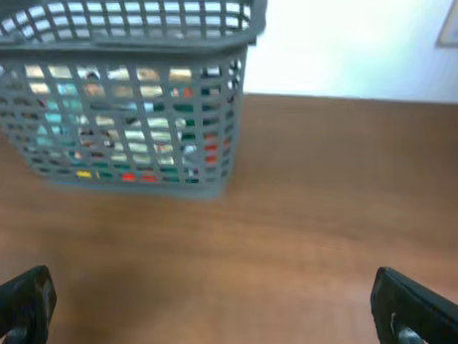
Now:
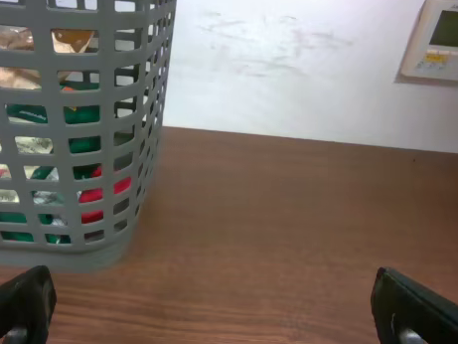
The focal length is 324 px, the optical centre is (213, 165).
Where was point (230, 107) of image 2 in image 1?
[290, 77]
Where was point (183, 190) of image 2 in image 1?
[256, 147]
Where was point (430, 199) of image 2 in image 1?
[449, 149]
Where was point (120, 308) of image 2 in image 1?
[226, 218]
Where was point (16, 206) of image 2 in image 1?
[173, 164]
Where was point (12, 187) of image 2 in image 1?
[173, 155]
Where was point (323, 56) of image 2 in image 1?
[368, 31]
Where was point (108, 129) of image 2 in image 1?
[223, 126]
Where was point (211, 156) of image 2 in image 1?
[275, 119]
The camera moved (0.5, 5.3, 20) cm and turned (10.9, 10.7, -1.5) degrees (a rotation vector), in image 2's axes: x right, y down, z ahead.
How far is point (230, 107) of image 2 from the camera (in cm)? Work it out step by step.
Same point in image 1: (290, 77)
Lens distortion: small
With the camera's turn undone = (290, 77) rotated by (-10.9, -10.7, 1.5) degrees = (228, 143)
Shift in y = 143 - 107 = 36 px
Pixels from centre = 143 - 165 = -22 px
Depth = (focal length * move down - pixels from centre * move ahead) / shift = (324 * 5.3 - (-22) * 20) / 36 = (1717.2 - (-440)) / 36 = 2157.2 / 36 = 59.9 cm
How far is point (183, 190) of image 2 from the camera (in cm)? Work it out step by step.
Same point in image 1: (256, 147)
Lens distortion: small
With the camera's turn undone = (256, 147) rotated by (-10.9, -10.7, 1.5) degrees = (195, 209)
Shift in y = 209 - 190 = 19 px
Pixels from centre = 209 - 165 = 44 px
Depth = (focal length * move down - pixels from centre * move ahead) / shift = (324 * 5.3 - 44 * 20) / 19 = (1717.2 - 880) / 19 = 837.2 / 19 = 44.1 cm
